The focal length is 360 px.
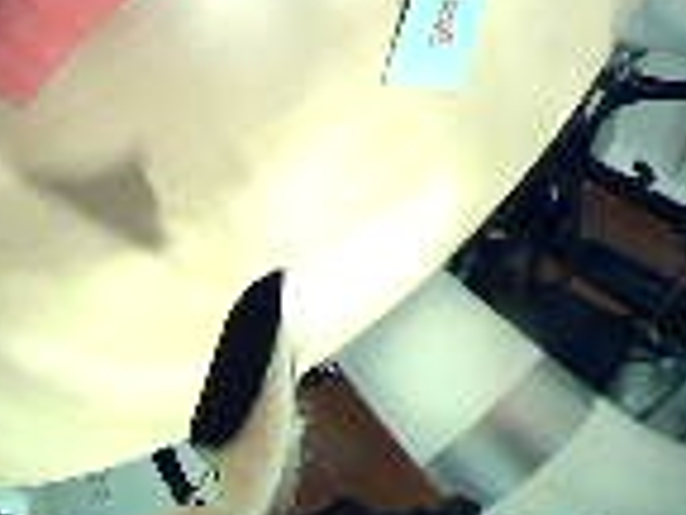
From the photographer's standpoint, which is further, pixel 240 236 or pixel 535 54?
pixel 535 54

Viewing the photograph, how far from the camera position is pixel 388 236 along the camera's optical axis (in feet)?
0.506

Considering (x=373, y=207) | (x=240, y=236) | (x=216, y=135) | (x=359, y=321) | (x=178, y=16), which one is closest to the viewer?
(x=178, y=16)

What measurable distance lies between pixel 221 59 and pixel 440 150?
0.320 ft

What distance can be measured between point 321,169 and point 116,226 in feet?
0.188

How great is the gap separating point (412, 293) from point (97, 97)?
0.200m

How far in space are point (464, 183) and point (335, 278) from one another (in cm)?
7.2

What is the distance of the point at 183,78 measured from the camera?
6.2 centimetres

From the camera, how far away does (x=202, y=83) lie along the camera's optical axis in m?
0.065

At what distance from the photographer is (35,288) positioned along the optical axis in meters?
0.079

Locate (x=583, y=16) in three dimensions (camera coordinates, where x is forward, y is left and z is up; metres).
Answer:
(0.164, -0.151, 0.116)

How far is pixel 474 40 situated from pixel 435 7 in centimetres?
2.8

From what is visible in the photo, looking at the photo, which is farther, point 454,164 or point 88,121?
point 454,164

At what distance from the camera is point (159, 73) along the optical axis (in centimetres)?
5.9

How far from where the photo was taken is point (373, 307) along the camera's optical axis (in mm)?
193

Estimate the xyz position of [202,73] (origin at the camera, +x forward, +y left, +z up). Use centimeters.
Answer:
(6.4, 2.9, 3.5)

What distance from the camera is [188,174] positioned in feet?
0.261

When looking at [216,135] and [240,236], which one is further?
[240,236]

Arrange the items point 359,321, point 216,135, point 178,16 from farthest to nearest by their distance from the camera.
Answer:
1. point 359,321
2. point 216,135
3. point 178,16

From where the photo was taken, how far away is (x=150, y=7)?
4.8cm

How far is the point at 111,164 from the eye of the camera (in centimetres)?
6.7

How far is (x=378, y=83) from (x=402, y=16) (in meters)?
0.020

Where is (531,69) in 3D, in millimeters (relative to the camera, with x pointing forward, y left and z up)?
(150, -94, 77)
